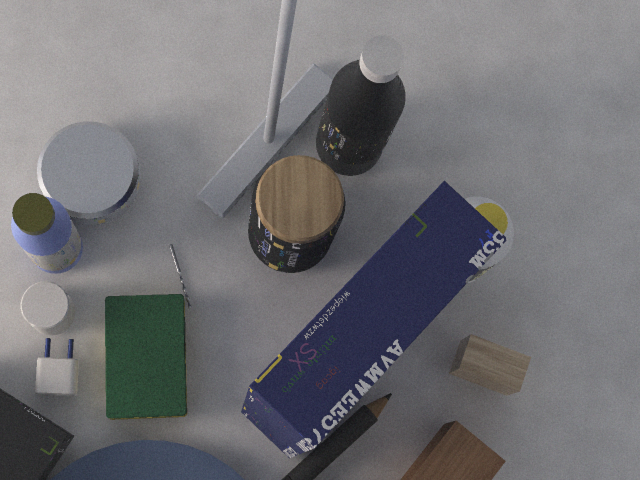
camera depth of the can near 89,172 (centimetres): 105.4
the jar near 295,213 depth (centimetres): 95.7
depth of the bottle near 362,108 (centimetres): 94.8
farthest of the spot at pixel 154,373 and the box near 370,322: spot at pixel 154,373
distance from camera to the spot at pixel 351,48 (centimetres): 113.1
